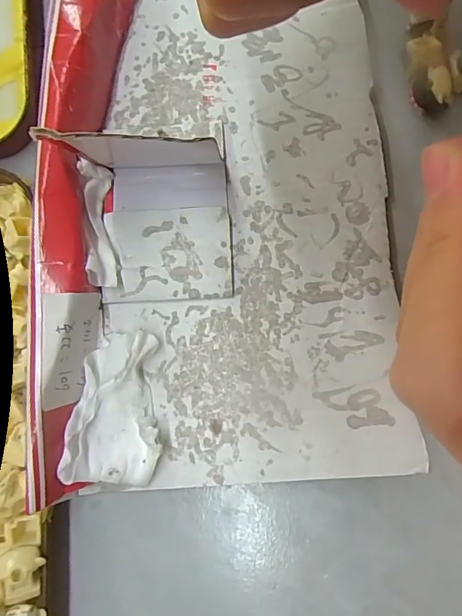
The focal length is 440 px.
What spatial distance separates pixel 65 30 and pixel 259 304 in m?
0.131

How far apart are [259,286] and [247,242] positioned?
0.019 metres

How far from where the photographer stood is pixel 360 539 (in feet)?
0.521

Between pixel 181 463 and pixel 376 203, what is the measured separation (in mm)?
127

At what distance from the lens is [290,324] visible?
0.171m

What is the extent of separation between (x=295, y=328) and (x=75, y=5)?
15.3cm

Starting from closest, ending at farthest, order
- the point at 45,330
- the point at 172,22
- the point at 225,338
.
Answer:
the point at 45,330 < the point at 225,338 < the point at 172,22

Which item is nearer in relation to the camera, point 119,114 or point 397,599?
point 397,599

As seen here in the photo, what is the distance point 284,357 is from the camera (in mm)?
169

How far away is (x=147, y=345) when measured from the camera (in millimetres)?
167

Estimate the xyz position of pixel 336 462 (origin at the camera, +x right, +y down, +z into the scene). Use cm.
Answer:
(3.8, 5.6, 16.0)

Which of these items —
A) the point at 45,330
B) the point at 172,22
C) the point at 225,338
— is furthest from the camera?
the point at 172,22

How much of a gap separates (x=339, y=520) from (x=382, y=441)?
3.2 cm

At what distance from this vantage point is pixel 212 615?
0.531ft

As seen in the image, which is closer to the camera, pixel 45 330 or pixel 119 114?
pixel 45 330

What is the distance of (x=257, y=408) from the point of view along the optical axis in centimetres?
16.7

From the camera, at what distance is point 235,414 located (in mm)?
168

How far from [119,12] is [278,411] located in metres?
0.183

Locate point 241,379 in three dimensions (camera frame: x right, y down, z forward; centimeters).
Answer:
(0.4, 2.7, 17.0)

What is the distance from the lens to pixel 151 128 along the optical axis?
185 millimetres

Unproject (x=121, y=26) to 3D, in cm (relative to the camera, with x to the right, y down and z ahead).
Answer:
(-4.9, -12.6, 19.1)

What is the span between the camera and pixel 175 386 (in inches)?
6.75
